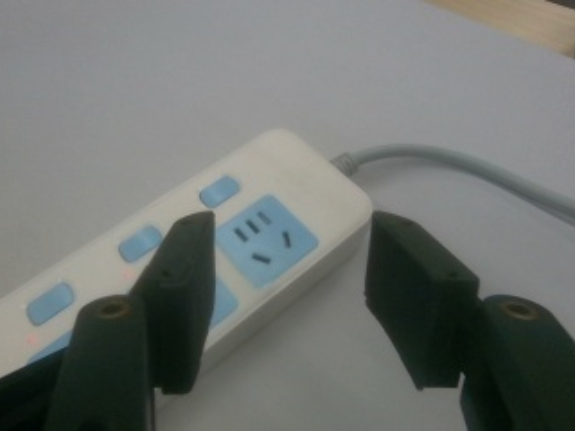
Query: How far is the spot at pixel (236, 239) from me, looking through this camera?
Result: ~0.167 m.
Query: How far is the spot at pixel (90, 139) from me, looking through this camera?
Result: ~0.235 m.
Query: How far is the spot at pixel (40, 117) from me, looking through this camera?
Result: ~0.244 m.
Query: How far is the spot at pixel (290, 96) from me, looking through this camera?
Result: ~0.257 m.
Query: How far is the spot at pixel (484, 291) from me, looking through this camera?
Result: ~0.189 m.
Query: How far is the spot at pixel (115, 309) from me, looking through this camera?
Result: ~0.067 m.
